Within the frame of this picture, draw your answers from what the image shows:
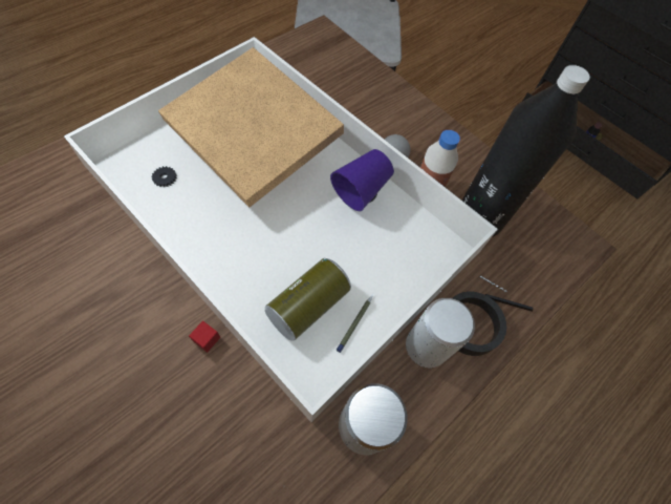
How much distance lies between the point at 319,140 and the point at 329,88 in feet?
0.83

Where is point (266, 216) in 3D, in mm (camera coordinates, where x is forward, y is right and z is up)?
(746, -119, 61)

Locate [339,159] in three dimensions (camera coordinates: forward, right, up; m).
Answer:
(0.817, 0.007, 0.177)

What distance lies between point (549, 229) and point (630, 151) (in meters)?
1.82

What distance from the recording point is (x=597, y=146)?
2.02 metres

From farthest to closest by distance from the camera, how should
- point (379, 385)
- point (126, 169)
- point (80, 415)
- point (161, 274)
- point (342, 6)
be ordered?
point (342, 6) > point (126, 169) > point (161, 274) > point (80, 415) > point (379, 385)

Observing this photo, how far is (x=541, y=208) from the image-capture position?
2.621 ft

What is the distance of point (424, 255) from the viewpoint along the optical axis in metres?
0.73

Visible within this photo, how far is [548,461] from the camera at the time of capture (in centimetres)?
147.3

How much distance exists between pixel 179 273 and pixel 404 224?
386mm

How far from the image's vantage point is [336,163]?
31.96 inches

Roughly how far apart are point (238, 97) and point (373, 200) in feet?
0.98

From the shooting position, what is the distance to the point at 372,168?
698 mm

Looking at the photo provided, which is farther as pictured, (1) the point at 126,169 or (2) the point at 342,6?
(2) the point at 342,6

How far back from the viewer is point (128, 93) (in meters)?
2.14

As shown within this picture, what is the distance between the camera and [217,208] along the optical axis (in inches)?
29.40

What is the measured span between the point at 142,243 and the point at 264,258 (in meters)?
0.20

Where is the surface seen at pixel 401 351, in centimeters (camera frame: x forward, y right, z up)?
(65.3, 10.0, -15.1)

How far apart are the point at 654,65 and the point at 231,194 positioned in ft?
6.40

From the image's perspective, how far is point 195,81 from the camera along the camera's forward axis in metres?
0.82

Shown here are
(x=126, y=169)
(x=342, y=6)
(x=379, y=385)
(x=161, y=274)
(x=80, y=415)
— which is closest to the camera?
(x=379, y=385)

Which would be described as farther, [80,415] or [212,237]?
[212,237]

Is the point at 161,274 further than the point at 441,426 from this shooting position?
Yes
